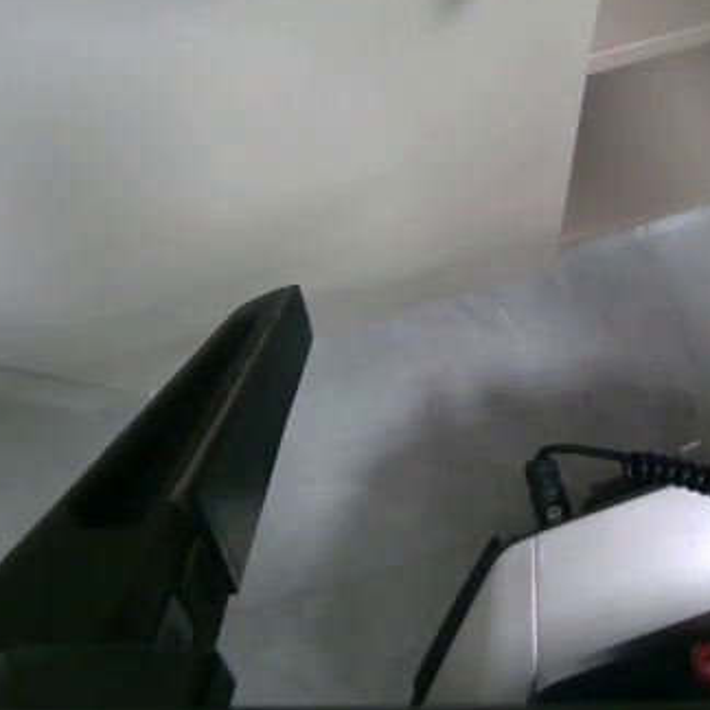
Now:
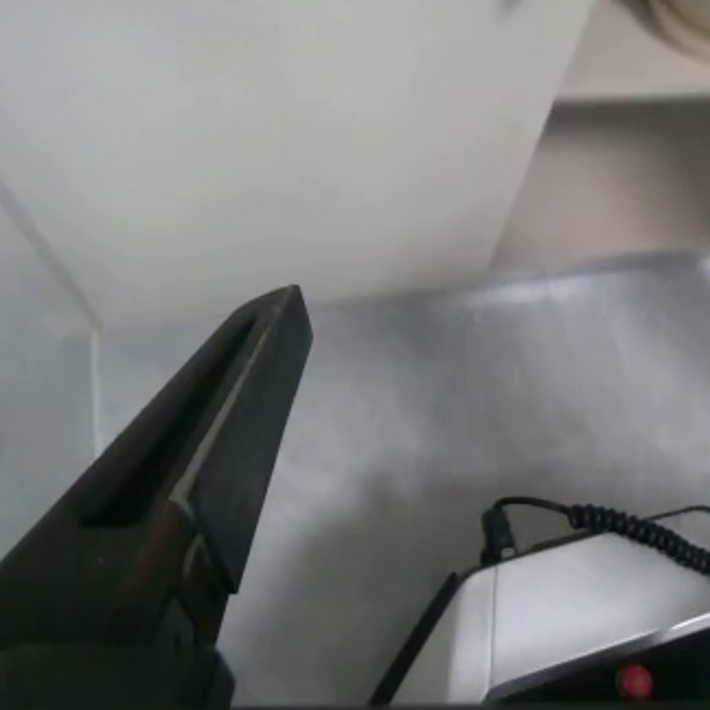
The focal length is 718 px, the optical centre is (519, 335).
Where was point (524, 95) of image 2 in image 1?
[532, 98]
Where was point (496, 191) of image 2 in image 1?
[536, 191]
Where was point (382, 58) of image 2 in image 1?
[283, 115]
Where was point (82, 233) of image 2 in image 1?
[36, 335]
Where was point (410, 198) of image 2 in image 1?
[419, 223]
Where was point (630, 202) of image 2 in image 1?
out of view
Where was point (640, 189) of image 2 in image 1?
out of view
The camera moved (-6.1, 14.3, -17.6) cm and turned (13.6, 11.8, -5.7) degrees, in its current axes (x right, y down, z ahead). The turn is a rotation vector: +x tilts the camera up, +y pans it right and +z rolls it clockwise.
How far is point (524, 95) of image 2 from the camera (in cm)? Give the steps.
Same point in image 1: (532, 98)
Lens distortion: small
With the camera's turn undone = (532, 98) rotated by (-13.6, -11.8, 5.7) degrees = (400, 270)
Shift in y = 270 - 95 = 175 px
Pixels from centre = 270 - 335 = -65 px
Depth = (focal length * move down - pixels from centre * move ahead) / shift = (718 * 14.3 - (-65) * (-17.6)) / 175 = (10267.4 - 1144) / 175 = 9123.4 / 175 = 52.1 cm
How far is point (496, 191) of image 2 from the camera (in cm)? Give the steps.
Same point in image 1: (536, 191)
Lens distortion: small
With the camera's turn undone = (536, 191) rotated by (-13.6, -11.8, 5.7) degrees = (393, 358)
Shift in y = 358 - 191 = 167 px
Pixels from centre = 358 - 335 = 23 px
Depth = (focal length * move down - pixels from centre * move ahead) / shift = (718 * 14.3 - 23 * (-17.6)) / 167 = (10267.4 - (-404.8)) / 167 = 10672.2 / 167 = 63.9 cm
